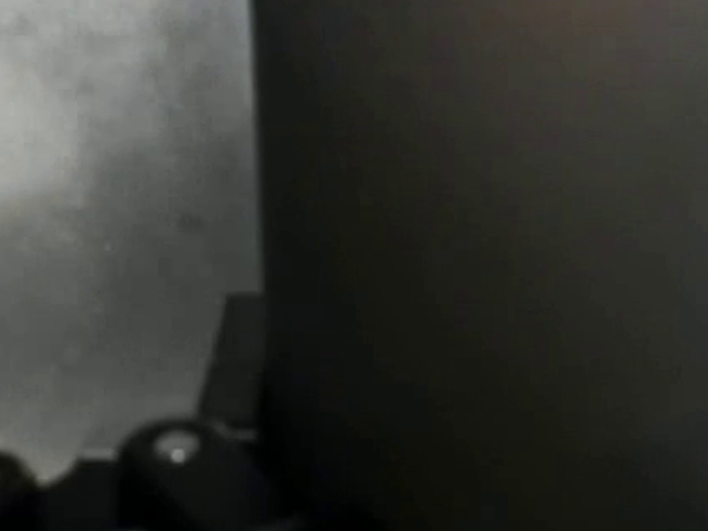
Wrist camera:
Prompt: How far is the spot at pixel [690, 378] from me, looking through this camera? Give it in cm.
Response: Close to 10.4 centimeters.

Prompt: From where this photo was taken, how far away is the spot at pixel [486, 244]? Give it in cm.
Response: Depth: 10.4 centimeters.

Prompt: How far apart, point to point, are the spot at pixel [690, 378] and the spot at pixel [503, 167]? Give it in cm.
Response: That's roughly 2.4 centimeters.

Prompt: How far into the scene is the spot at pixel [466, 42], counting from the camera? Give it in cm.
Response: Roughly 10.3 centimeters.

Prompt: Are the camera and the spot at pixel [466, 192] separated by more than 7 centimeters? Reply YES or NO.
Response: YES

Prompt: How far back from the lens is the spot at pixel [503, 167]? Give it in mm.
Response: 103 millimeters from the camera.

